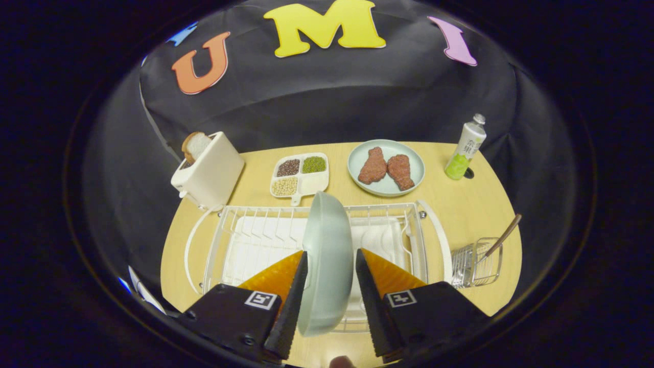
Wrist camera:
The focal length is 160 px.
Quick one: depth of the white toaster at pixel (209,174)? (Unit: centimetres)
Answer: 34.2 centimetres
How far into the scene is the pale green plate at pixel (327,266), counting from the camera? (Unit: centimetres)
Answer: 10.9 centimetres
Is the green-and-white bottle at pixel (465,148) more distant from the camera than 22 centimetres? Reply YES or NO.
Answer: YES
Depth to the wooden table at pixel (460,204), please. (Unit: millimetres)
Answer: 324 millimetres
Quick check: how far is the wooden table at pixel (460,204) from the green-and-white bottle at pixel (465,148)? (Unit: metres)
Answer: 0.163 metres
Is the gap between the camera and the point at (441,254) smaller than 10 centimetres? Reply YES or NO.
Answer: NO
